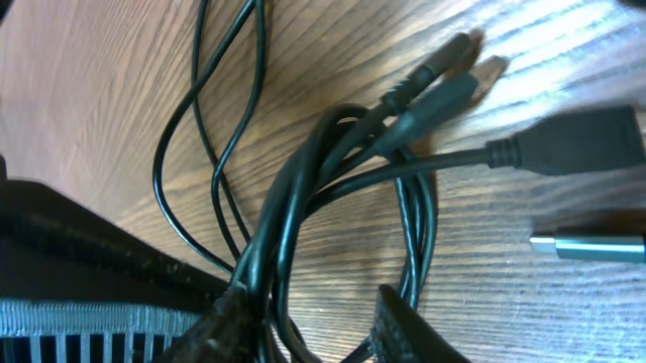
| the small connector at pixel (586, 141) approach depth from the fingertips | 18 mm |
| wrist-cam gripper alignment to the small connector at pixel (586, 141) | 77 mm right; 42 mm up |
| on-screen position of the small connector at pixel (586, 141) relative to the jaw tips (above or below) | above |
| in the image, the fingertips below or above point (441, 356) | above |
